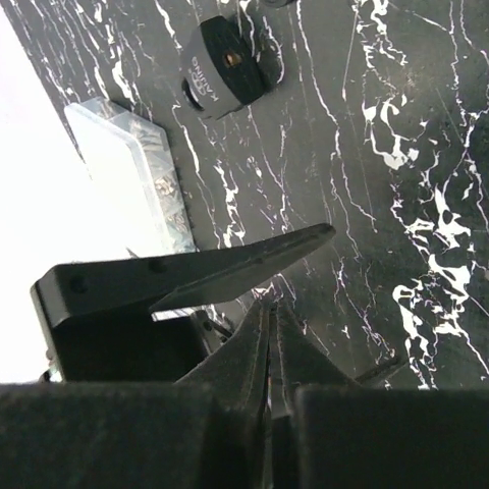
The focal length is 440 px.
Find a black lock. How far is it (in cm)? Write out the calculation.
Location: (222, 82)
Opposite edges: (195, 30), (235, 110)
Size in the image = √((235 - 195)² + (110 - 30)²) = 89 px
True size ≈ 5.4 cm
Depth = focal length × true size / size in the image = 440 × 5.4 / 89 = 26.7 cm
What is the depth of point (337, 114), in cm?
26.9
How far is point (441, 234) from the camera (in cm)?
26.3
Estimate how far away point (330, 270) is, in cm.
36.8
